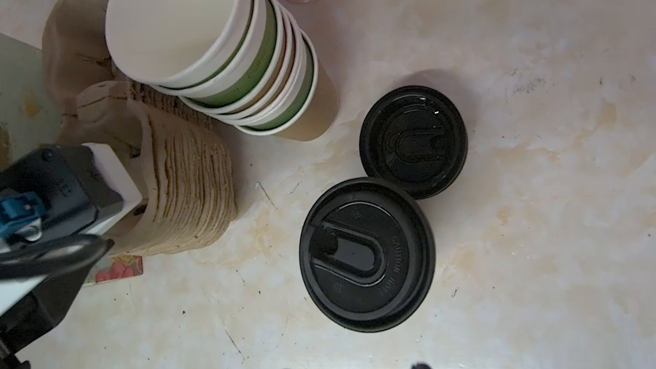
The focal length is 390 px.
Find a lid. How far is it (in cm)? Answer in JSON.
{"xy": [368, 245], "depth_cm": 23.6}
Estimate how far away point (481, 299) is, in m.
0.328
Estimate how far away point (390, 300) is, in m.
0.229
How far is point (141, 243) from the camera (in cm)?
28.8
